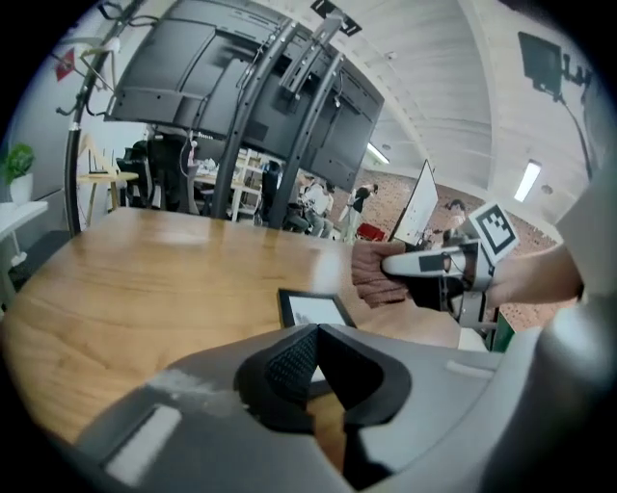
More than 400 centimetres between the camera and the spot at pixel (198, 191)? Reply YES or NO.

NO

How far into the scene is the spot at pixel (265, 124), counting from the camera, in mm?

About 408 millimetres

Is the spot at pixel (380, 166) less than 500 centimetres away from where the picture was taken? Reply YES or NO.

YES

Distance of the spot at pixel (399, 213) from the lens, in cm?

About 310.1 centimetres

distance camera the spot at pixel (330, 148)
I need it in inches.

About 23.5 inches

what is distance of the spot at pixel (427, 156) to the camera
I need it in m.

About 2.140 metres

